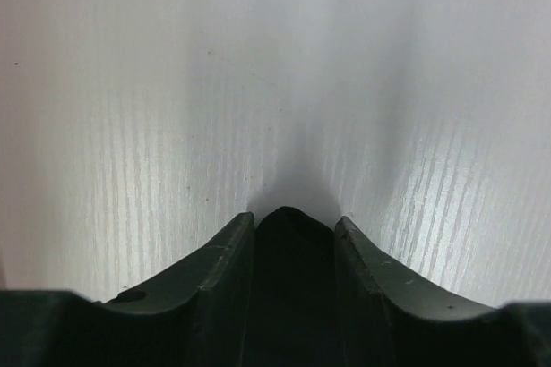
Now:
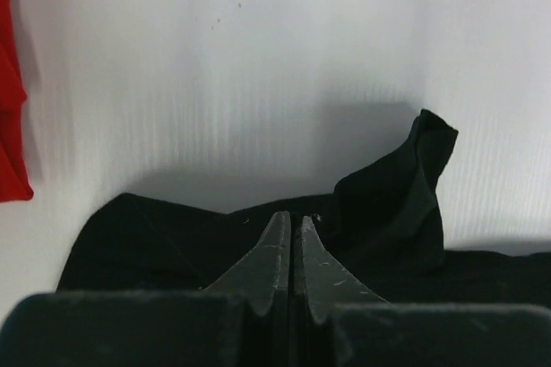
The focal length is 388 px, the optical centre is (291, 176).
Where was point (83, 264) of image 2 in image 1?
out of view
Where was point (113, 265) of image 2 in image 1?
out of view
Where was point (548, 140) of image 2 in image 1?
out of view
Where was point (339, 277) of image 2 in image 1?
on the gripper
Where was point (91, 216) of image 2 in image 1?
out of view
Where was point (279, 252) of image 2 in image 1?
on the gripper
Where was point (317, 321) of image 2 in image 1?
on the gripper
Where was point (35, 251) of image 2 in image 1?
out of view
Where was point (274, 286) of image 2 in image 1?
on the gripper
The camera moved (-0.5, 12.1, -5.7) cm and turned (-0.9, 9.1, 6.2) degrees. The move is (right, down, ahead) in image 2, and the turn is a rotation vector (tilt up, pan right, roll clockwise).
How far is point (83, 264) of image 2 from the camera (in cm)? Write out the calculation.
Match in image 1: out of view, so can't triangulate
Depth ≈ 22.3 cm
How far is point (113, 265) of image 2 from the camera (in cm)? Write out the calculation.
Match in image 1: out of view, so can't triangulate
Depth ≈ 22.5 cm
